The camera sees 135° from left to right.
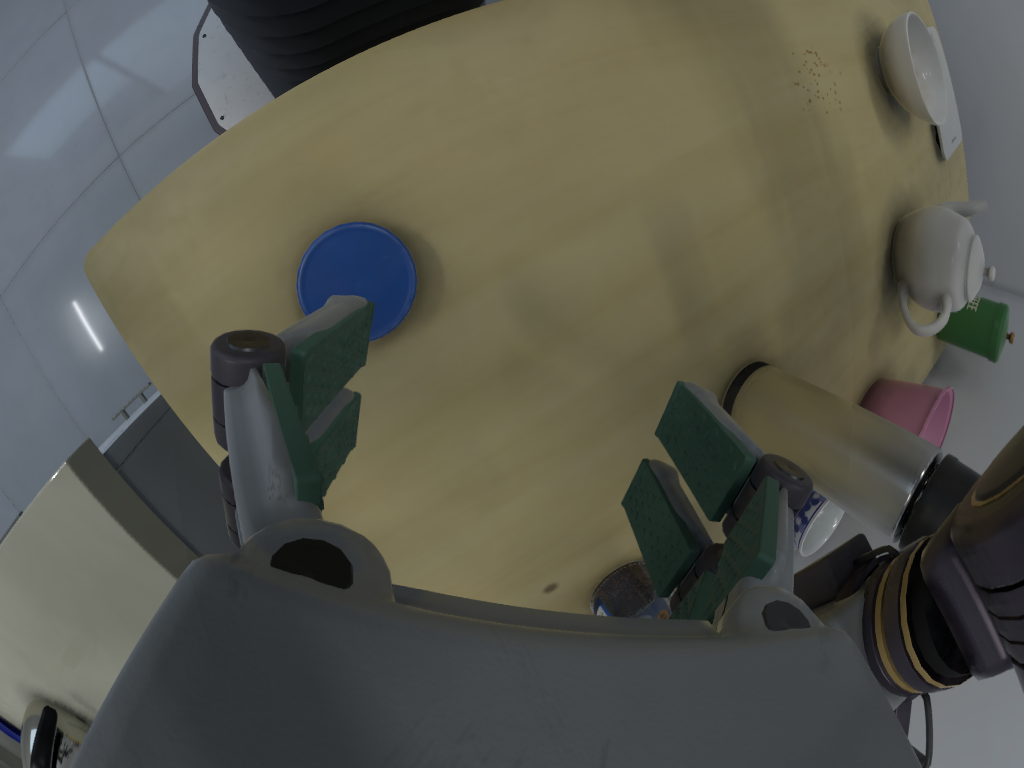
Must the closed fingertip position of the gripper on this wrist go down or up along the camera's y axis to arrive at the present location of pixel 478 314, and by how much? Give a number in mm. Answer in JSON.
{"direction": "up", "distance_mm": 55}

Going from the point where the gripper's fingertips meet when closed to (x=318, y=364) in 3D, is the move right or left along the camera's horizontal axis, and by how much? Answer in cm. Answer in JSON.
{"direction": "left", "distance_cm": 4.1}

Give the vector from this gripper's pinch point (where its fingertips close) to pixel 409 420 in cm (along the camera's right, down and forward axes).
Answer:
(-6.5, 1.1, 14.2)

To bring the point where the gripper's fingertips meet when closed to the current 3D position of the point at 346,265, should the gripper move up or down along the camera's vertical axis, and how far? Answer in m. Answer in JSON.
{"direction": "up", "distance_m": 0.072}

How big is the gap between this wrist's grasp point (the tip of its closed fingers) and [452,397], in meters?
0.15

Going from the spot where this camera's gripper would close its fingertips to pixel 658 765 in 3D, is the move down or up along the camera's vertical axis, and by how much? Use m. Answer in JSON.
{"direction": "down", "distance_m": 0.017}

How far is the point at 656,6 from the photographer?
0.712 feet

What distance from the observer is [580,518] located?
13.74 inches

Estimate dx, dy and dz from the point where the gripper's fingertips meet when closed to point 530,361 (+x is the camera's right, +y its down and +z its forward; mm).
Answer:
(12, -27, 155)

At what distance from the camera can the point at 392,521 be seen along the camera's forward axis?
292mm

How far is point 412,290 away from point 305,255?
0.06 metres

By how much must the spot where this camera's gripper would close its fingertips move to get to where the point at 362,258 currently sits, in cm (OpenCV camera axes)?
(-7.6, -7.6, 7.6)

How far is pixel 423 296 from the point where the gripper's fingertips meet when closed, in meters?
0.14

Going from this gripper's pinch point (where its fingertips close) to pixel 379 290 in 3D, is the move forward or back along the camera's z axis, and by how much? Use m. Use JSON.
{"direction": "forward", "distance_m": 0.085}

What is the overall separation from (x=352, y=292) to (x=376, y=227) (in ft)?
0.12

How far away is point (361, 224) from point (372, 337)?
2.34 inches

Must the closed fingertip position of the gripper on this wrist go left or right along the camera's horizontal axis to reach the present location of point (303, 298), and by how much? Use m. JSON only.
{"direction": "left", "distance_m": 0.106}

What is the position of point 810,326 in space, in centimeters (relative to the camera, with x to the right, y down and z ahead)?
(30.8, -5.9, 37.2)

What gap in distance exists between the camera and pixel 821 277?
35.6 cm

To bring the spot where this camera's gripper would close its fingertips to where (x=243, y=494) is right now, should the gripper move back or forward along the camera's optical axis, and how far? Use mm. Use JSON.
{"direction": "back", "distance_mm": 81}
